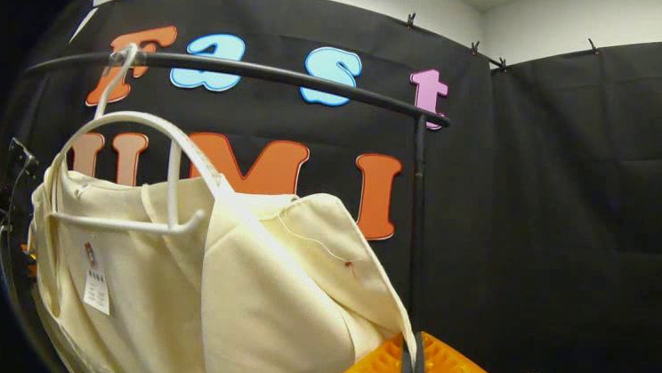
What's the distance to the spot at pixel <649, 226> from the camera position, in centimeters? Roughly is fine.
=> 50 centimeters from the camera.
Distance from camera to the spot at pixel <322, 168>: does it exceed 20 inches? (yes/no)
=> yes
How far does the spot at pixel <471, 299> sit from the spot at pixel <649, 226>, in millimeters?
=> About 887 millimeters apart.
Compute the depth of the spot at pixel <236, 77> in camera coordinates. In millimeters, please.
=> It's roughly 843 millimeters from the lens.
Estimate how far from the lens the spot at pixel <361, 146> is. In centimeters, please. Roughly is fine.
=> I'd say 100 centimeters.
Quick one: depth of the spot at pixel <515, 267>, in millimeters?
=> About 985 millimeters.
